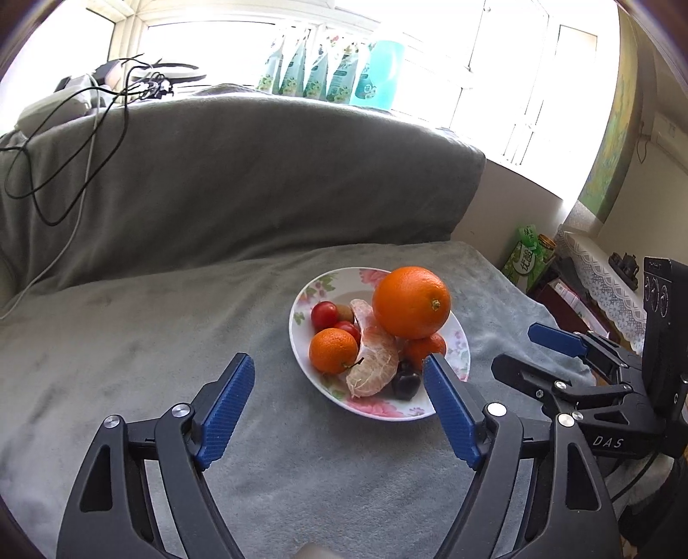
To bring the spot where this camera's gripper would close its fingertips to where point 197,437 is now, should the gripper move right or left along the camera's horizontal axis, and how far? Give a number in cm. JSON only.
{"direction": "left", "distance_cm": 4.3}

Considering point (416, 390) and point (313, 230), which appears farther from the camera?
point (313, 230)

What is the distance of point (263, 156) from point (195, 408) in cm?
27.9

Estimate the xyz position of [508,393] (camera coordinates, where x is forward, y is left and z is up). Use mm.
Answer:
(235, -192, -121)

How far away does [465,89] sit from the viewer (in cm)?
105.4

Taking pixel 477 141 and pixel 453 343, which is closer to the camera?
pixel 453 343

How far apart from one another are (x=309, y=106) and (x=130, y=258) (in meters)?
0.288

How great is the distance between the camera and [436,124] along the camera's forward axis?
118.8 centimetres

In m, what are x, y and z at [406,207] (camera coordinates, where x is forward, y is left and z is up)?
(0.417, -0.114, 0.131)

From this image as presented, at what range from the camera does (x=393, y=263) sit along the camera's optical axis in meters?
0.382

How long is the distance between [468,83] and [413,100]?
39.1cm

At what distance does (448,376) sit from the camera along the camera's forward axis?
0.093m

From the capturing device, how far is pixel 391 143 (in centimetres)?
32.8

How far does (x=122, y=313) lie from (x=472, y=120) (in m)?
1.776

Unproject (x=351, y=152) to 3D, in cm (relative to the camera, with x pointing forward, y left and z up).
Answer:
(31.5, -1.6, 17.5)

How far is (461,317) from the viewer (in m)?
0.323

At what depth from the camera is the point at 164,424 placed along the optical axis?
0.062m

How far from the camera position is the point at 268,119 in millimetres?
244

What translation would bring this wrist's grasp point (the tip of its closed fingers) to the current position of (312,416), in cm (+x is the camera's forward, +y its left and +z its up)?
(6.4, 2.1, -7.0)

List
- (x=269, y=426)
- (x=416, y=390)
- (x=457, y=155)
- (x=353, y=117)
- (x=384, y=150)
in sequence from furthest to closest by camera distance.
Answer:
(x=457, y=155) → (x=384, y=150) → (x=353, y=117) → (x=416, y=390) → (x=269, y=426)

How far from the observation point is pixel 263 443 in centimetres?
16.8

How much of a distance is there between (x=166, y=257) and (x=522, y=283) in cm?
89.0

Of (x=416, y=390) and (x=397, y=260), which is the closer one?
(x=416, y=390)

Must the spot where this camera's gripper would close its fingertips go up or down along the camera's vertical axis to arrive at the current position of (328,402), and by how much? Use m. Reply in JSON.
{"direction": "down", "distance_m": 0.063}

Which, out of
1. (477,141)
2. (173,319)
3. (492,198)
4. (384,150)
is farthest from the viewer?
(477,141)

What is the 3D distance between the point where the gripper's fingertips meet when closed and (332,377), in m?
0.081

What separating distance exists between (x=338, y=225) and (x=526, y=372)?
1.046ft
